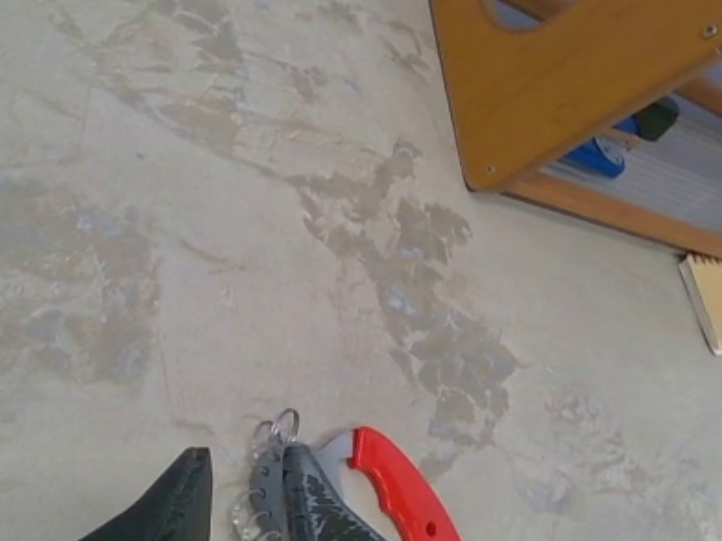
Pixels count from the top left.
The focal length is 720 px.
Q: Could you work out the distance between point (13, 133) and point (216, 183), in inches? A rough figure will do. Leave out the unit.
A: 4
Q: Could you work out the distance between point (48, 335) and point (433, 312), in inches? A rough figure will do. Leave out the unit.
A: 8
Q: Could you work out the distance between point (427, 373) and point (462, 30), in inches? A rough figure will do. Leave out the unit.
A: 9
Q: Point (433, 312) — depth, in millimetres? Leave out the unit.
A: 404
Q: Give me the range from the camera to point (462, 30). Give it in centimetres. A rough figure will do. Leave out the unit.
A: 49
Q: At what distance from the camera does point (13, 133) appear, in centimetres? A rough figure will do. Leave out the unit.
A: 29
